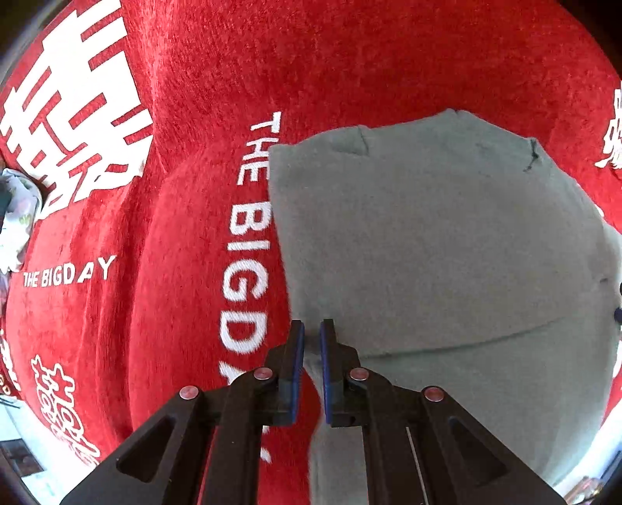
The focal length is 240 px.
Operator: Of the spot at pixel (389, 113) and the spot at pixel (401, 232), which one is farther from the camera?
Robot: The spot at pixel (389, 113)
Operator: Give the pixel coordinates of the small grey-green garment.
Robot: (428, 253)
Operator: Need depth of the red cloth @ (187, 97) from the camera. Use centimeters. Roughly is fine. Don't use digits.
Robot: Seventeen centimetres
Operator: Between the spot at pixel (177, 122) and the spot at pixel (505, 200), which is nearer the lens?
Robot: The spot at pixel (505, 200)
